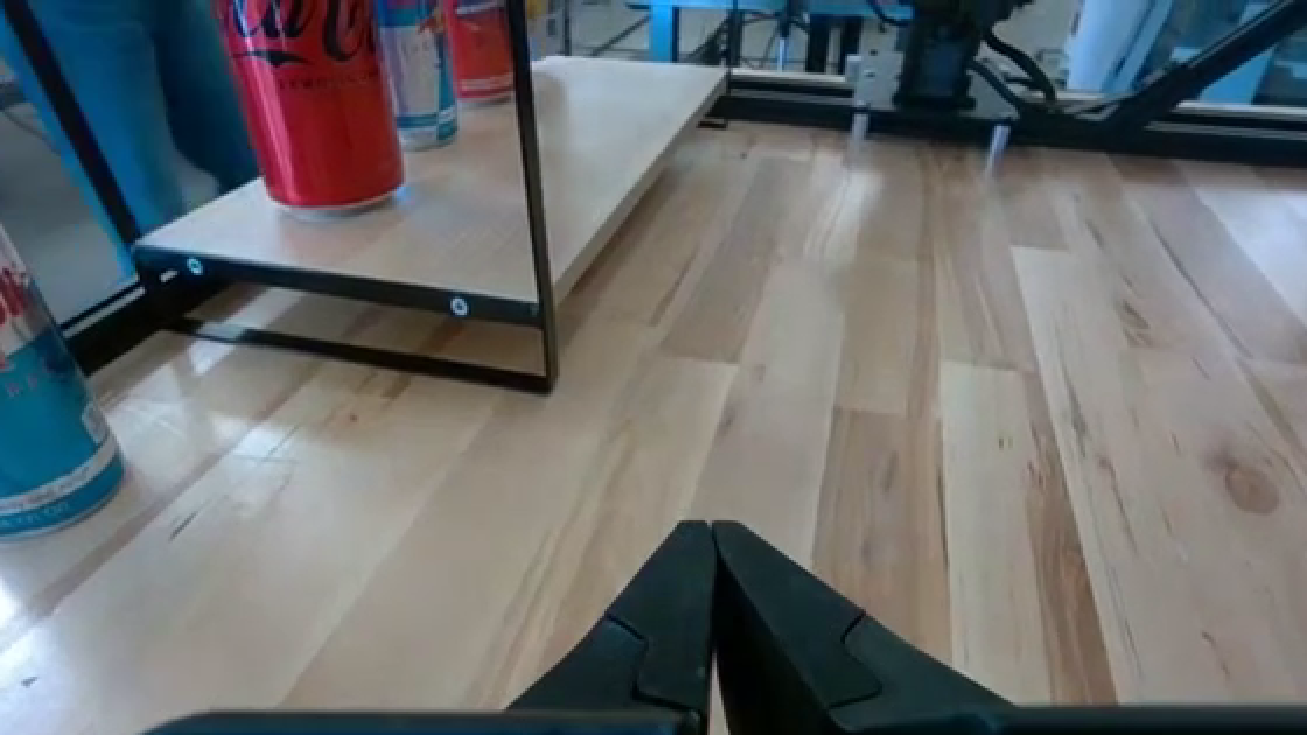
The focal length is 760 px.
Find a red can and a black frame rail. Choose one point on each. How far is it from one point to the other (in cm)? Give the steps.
Red can: pixel (299, 43), depth ≈ 30.9 cm
Black frame rail: pixel (169, 269), depth ≈ 33.7 cm
Offset in the image plane ≈ 11.3 cm
Depth offset = 33.7 − 30.9 = 2.8 cm
Straight-line distance = √(offset in the image plane² + depth offset²) = √(11.3² + 2.8²) = 11.6 cm
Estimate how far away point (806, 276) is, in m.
0.415
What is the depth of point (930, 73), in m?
0.588
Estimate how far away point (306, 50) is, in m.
0.311
